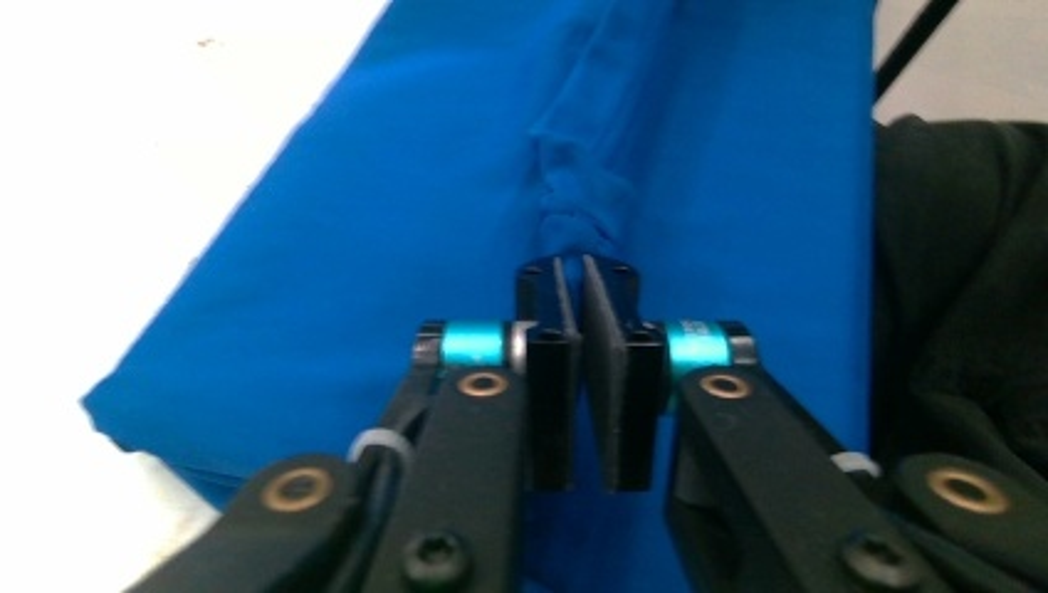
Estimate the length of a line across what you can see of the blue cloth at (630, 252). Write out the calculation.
True size ≈ 18.5 cm
Opposite edges: (206, 252), (868, 252)
Size in pixels = 868 - 206 = 662 px
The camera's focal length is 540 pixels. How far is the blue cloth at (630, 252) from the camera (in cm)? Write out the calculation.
Distance from the camera = focal length · true size / size in pixels = 540 · 18.5 / 662 = 15.1 cm
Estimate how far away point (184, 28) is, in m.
0.225
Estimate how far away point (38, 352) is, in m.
0.155
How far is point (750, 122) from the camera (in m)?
0.170
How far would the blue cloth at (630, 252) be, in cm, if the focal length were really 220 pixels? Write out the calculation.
Distance from the camera = focal length · true size / size in pixels = 220 · 18.5 / 662 = 6.1 cm
